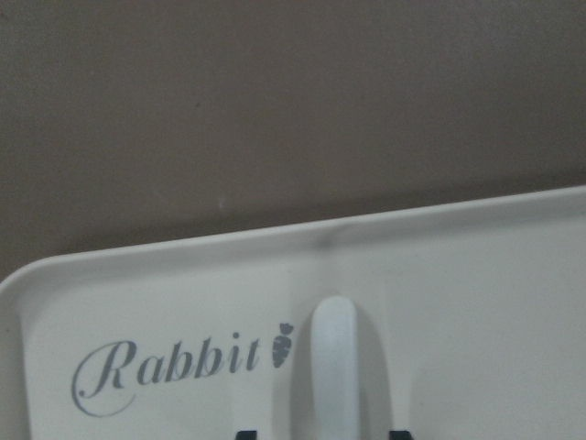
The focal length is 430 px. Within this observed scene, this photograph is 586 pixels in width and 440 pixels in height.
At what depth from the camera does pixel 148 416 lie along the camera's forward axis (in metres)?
0.164

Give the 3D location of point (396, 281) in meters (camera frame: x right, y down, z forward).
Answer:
(0.041, 0.024, 0.169)

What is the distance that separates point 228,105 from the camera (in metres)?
0.176

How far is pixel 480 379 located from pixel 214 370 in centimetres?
10.4

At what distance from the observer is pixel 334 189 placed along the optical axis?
6.83 inches

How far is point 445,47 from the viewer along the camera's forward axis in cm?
17.9

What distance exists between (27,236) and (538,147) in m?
0.212

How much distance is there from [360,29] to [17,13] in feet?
0.475

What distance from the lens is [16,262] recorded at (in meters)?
0.170

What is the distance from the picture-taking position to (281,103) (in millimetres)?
176

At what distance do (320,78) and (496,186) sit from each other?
0.085 metres

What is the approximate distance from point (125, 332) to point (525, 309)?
15.8 cm

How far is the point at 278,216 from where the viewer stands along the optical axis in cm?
17.3

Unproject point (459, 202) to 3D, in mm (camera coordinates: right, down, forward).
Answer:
(68, -8, 174)

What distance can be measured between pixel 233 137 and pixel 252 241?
0.044 metres

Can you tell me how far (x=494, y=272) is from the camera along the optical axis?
0.170m

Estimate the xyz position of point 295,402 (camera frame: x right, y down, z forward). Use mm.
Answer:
(1, 70, 165)

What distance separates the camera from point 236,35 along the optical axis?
0.586ft
